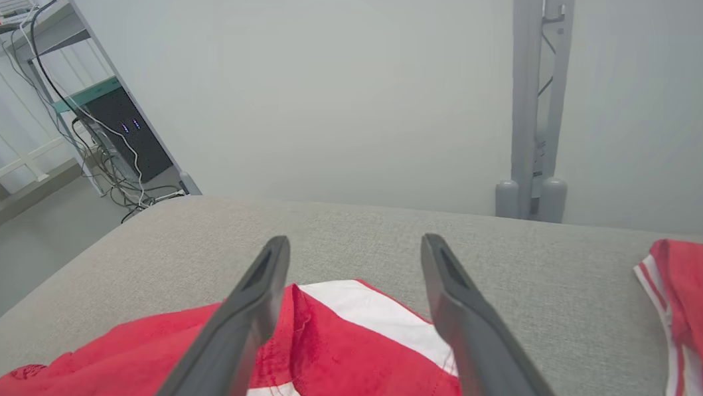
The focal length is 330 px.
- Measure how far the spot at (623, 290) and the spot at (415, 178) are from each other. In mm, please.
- Around 457 millimeters
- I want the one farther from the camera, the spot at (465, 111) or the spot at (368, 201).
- The spot at (368, 201)
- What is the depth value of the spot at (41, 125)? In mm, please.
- Around 1943 millimeters
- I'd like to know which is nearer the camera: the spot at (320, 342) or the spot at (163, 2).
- The spot at (320, 342)
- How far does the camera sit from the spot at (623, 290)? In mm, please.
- Around 233 millimeters
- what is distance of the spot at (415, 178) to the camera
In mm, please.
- Around 671 millimeters
